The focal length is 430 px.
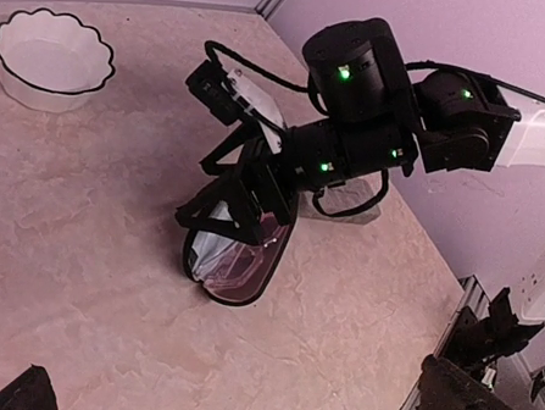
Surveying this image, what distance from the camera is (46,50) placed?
0.431m

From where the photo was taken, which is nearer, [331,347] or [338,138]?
[338,138]

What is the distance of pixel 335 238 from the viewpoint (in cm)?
59.6

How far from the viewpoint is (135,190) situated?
1.407 feet

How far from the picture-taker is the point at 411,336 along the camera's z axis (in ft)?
1.926

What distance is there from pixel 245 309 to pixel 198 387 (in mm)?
104

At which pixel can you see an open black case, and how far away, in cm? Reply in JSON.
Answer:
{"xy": [262, 277], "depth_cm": 40.6}

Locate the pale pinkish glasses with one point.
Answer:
[233,267]

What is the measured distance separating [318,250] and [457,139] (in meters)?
0.289

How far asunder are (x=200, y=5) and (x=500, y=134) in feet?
2.139

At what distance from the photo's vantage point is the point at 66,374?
291 mm

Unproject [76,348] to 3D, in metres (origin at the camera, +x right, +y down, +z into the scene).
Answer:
(-0.154, 0.117, 0.307)

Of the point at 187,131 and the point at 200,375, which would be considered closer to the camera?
the point at 200,375

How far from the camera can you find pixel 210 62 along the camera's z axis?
13.19 inches

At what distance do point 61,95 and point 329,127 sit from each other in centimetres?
25.8

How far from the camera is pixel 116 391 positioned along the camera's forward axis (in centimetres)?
30.9

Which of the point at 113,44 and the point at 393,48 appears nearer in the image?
the point at 393,48

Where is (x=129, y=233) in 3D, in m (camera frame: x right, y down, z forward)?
(-0.136, 0.028, 0.397)

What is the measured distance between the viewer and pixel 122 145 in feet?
1.470
